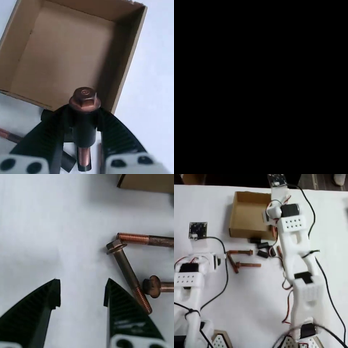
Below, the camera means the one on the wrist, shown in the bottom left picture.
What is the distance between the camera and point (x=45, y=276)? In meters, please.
Point (x=45, y=276) is at a depth of 0.181 m.
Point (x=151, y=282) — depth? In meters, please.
Point (x=151, y=282) is at a depth of 0.174 m.
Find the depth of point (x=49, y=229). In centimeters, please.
Point (x=49, y=229) appears at a camera distance of 18.9 cm.
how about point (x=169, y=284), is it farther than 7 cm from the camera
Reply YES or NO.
YES.
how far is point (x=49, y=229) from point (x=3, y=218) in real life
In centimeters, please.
The direct distance between point (x=3, y=218) and point (x=49, y=229) works out to 4.9 cm.
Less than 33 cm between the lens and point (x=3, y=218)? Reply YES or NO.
YES.
